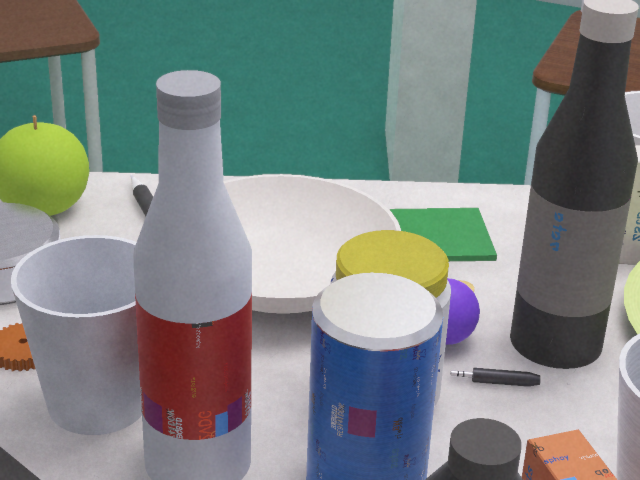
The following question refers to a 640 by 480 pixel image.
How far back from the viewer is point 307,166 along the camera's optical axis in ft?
9.809

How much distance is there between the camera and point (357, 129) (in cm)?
317.3

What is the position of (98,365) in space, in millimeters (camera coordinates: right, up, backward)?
(-122, -69, -673)

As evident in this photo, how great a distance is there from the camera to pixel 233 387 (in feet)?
2.097

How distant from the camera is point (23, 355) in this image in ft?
2.480

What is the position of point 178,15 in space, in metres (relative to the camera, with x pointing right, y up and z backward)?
(-0.441, 0.700, -3.820)

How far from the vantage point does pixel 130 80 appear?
3.389 m

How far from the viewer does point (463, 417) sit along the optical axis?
0.731m

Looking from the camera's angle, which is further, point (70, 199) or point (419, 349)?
point (70, 199)

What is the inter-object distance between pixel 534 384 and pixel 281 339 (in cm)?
16.4

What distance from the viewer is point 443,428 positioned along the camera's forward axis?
2.370 feet

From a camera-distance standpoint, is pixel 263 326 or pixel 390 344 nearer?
pixel 390 344

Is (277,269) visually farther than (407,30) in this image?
No

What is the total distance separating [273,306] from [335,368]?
0.178m

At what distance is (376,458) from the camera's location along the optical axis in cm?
62.4

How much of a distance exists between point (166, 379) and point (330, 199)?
0.976 ft

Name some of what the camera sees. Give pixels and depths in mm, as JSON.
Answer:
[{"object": "bottle", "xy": [579, 200], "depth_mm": 713}, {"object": "tile", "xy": [450, 231], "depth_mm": 907}]

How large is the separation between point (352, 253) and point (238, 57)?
2915mm
